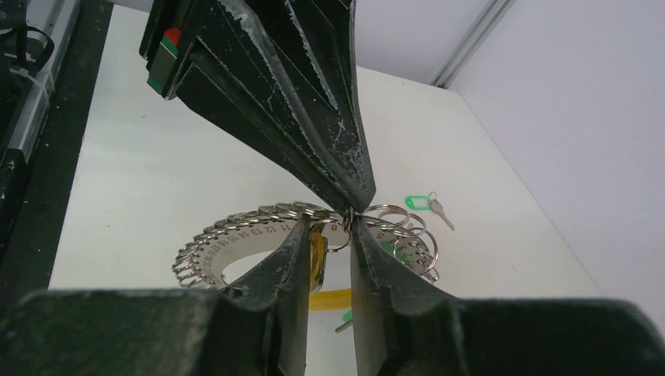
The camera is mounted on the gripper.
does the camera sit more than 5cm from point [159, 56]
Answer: Yep.
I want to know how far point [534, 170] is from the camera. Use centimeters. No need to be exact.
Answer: 64cm.
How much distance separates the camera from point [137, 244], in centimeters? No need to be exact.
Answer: 29cm.
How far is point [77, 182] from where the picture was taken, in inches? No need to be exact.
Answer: 12in.
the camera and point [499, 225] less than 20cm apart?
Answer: Nope.
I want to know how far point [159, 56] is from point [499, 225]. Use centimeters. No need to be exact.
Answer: 53cm.
